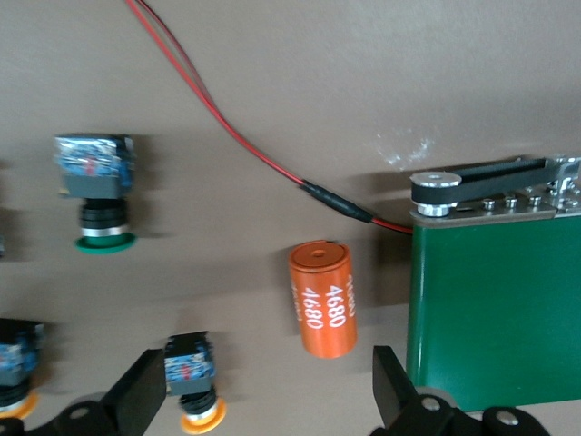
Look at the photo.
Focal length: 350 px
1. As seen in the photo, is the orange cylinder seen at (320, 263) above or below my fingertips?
Above.
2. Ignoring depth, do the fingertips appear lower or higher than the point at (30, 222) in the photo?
Lower.
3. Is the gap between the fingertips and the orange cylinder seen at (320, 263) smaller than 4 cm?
No.
